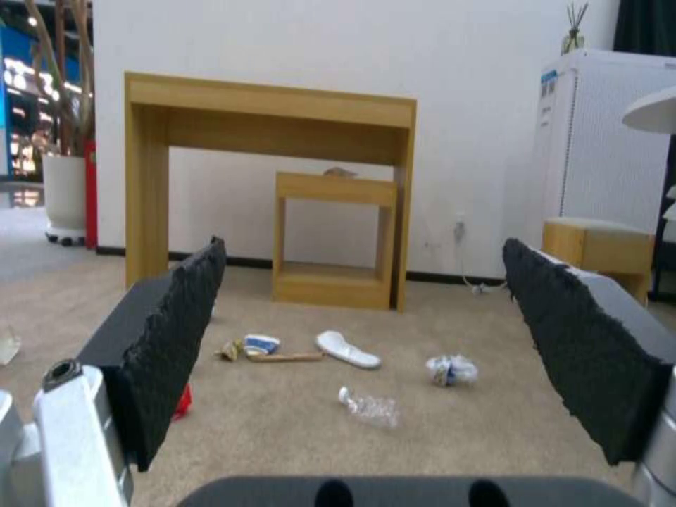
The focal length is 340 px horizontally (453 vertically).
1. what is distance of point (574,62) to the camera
About 163.6 centimeters.
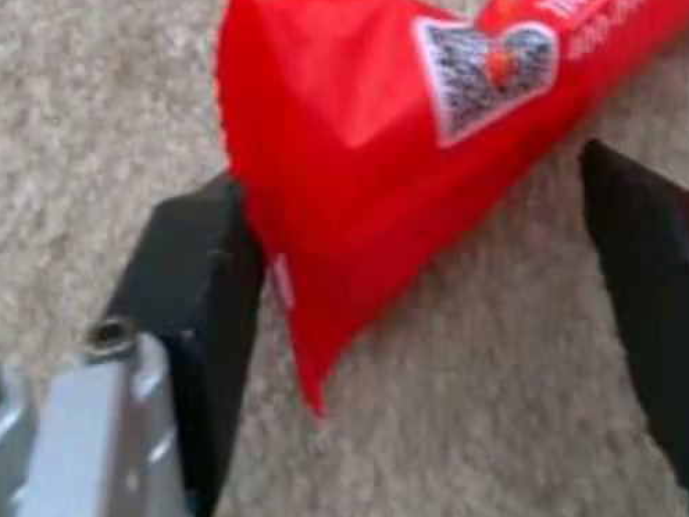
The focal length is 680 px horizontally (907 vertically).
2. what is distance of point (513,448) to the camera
About 11.1 centimeters.
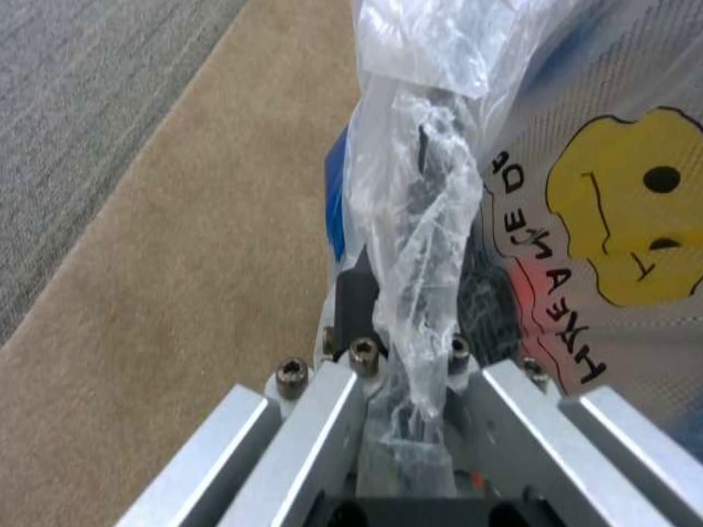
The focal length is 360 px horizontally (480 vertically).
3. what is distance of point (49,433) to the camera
About 33.1 centimeters.
